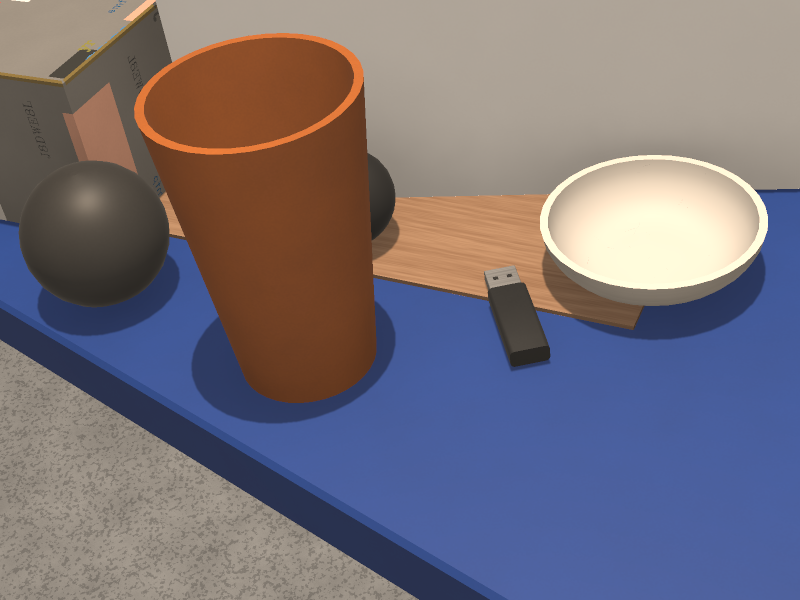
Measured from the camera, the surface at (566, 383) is 16.5 in away.
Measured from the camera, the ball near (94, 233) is 17.5 in away.
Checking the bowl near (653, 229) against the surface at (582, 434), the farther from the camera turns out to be the bowl near (653, 229).
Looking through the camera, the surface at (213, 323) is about 18.4 in away.
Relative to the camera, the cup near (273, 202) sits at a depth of 14.2 in.
